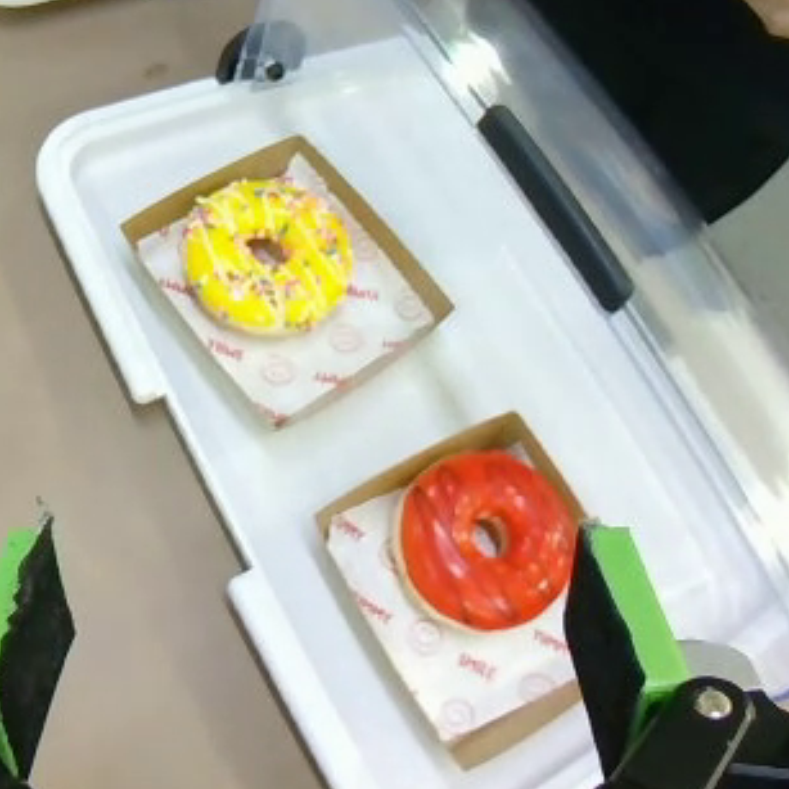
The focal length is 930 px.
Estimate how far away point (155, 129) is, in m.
0.543
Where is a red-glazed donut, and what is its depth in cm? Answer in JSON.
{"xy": [469, 499], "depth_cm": 44.8}
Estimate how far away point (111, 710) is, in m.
0.403
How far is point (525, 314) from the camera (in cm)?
54.7
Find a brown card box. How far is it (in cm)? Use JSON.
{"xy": [497, 435], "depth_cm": 48.6}
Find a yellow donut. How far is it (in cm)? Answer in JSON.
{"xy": [263, 245], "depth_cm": 50.9}
